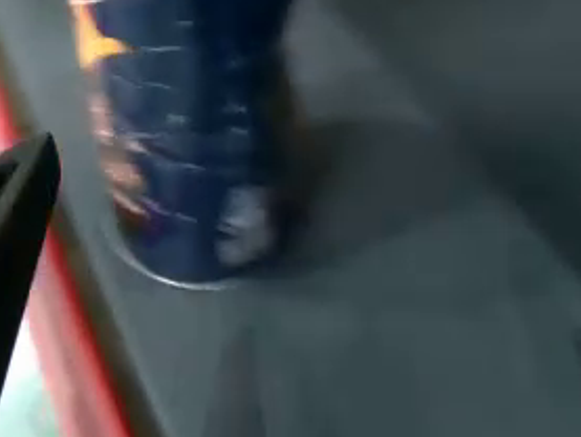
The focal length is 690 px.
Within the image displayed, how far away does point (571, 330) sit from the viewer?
0.22 metres

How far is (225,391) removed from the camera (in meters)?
0.21

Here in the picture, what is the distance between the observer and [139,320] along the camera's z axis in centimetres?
22.0

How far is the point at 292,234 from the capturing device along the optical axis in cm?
24.1

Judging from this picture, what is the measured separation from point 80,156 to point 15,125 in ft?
0.11

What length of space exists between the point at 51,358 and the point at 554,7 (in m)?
0.26

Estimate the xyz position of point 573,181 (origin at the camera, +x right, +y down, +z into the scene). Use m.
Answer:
(0.105, -0.014, 0.255)

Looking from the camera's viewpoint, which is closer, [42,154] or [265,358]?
[42,154]

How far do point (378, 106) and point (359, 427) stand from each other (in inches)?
5.11

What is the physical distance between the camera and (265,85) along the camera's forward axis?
0.561ft

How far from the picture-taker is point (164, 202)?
7.77 inches

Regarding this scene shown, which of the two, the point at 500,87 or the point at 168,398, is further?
the point at 500,87

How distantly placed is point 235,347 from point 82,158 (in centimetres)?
9.5

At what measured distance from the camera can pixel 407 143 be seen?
0.868 ft

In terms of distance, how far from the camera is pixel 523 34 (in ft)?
0.98

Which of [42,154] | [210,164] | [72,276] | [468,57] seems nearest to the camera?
[42,154]

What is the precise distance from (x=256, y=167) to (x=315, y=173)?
6.7 centimetres

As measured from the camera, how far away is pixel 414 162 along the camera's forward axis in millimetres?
259

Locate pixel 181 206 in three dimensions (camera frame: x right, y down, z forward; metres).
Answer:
(-0.032, -0.003, 0.198)

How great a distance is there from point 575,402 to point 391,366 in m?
0.06

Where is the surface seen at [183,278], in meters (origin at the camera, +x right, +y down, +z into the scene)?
(-0.035, 0.019, 0.225)

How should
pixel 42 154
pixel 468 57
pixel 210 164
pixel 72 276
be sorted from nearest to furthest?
pixel 42 154 < pixel 210 164 < pixel 72 276 < pixel 468 57

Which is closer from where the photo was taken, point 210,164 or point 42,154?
point 42,154
